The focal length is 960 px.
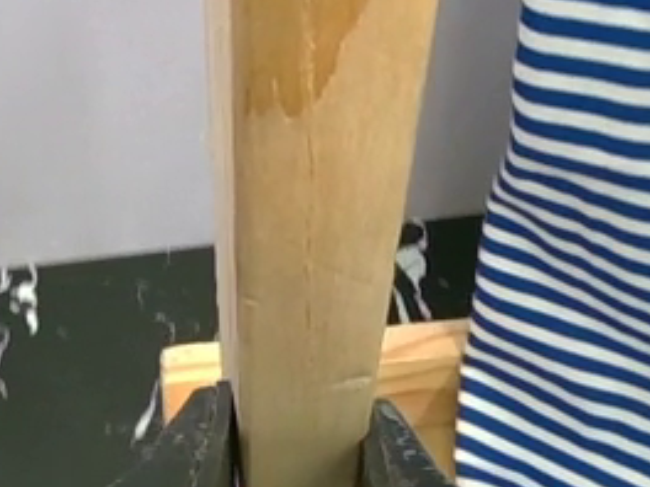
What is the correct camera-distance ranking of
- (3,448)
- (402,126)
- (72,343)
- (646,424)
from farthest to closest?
1. (72,343)
2. (3,448)
3. (646,424)
4. (402,126)

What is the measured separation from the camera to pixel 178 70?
1.188 feet

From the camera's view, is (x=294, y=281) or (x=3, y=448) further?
(x=3, y=448)

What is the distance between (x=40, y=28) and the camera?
33.7cm

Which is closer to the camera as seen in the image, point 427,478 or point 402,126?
point 402,126

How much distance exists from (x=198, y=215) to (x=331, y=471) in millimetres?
302

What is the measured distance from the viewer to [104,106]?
0.367 metres

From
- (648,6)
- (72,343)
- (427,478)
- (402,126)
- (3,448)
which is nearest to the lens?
(402,126)

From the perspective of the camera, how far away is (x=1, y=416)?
36.3cm

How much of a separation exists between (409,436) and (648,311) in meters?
0.185

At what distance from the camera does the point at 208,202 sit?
416 mm

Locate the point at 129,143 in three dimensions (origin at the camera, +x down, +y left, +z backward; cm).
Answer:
(-3.9, 7.7, -38.2)

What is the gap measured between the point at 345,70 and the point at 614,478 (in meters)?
0.265

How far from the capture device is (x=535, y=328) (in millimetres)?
312

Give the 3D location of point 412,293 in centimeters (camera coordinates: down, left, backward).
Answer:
(2.2, -3.8, -41.8)

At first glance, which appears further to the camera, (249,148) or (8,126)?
(8,126)

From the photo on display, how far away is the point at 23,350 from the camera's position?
38.4 cm

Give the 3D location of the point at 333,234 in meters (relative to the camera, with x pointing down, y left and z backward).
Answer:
(-0.001, -0.001, -0.093)

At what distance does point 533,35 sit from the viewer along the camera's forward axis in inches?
10.06

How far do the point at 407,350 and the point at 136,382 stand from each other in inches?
4.41

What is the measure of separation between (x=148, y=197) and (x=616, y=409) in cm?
20.8

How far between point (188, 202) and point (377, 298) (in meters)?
0.319

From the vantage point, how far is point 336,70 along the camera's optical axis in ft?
0.261
